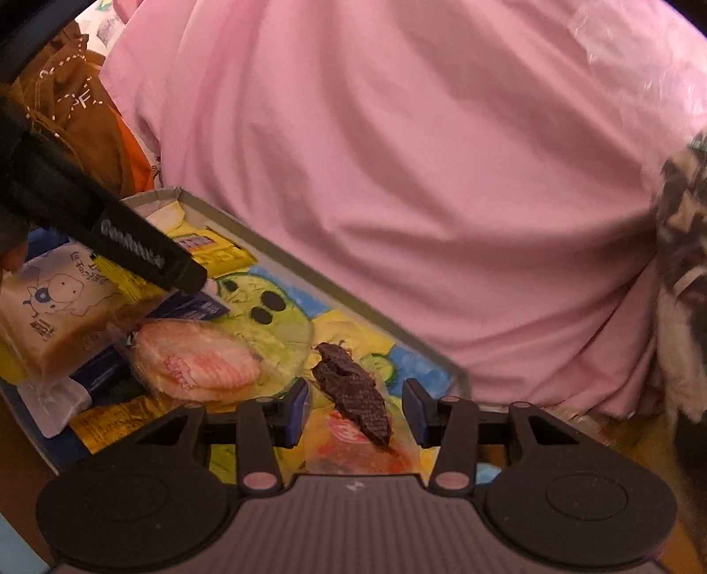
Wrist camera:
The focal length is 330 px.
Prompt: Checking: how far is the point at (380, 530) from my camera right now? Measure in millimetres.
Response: 44

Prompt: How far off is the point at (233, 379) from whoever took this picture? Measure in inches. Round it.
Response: 6

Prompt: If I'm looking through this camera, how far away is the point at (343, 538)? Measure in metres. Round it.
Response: 0.04

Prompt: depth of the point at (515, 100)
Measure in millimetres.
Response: 273

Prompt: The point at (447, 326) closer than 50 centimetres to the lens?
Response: Yep.

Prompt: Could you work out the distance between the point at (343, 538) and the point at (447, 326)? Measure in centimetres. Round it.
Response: 29

